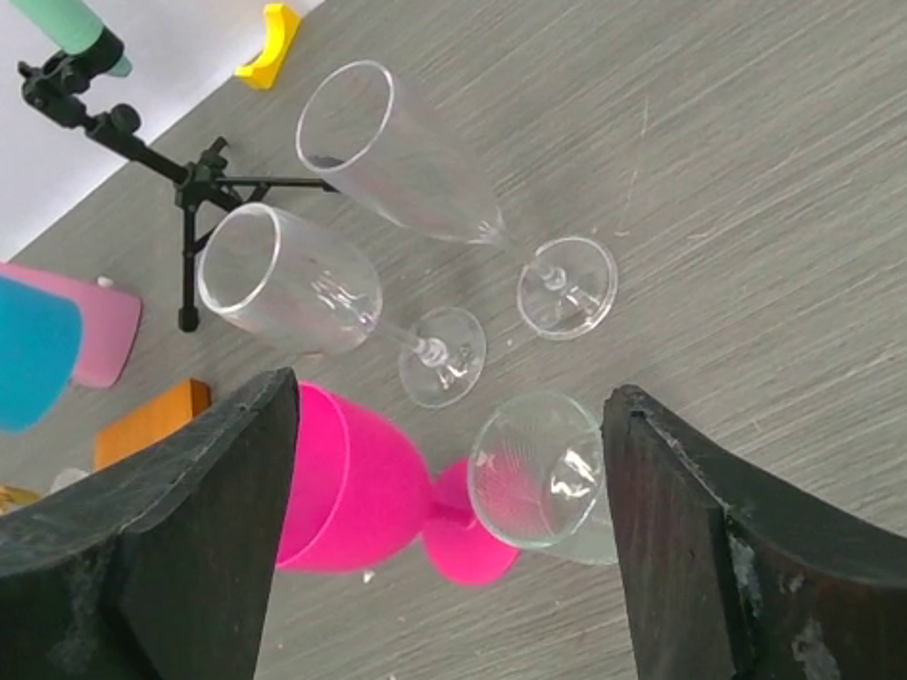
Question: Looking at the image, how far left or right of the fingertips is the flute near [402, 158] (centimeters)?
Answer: 2.3 cm to the left

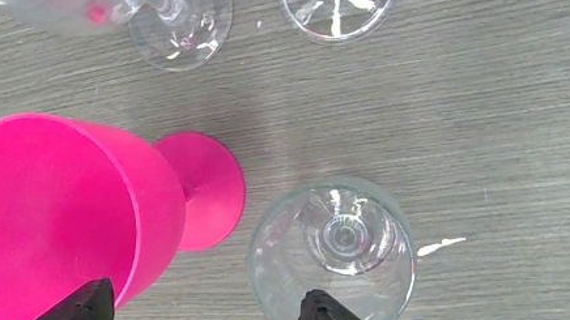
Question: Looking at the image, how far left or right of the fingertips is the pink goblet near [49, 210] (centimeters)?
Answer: 7.3 cm to the left

